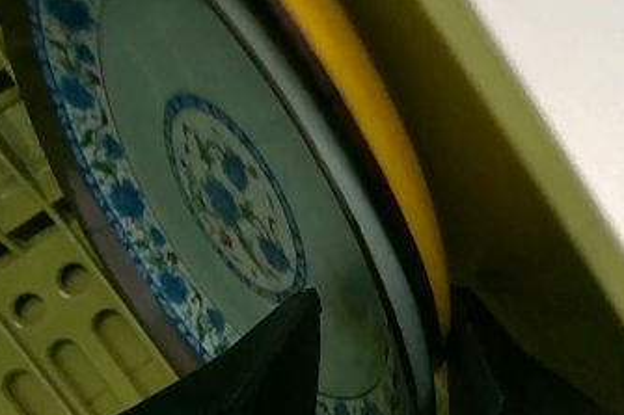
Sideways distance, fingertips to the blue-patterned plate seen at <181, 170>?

left: 5.0 centimeters

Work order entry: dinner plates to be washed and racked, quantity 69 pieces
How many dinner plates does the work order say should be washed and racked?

The work order lists 69 pieces.

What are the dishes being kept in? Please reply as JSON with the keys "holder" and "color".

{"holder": "slotted rack or basket", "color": "yellow-green"}

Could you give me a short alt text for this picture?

Gripper beside upright floral and yellow dishes

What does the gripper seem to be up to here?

It seems to be gripping or handling dishes that stand upright in a rack.

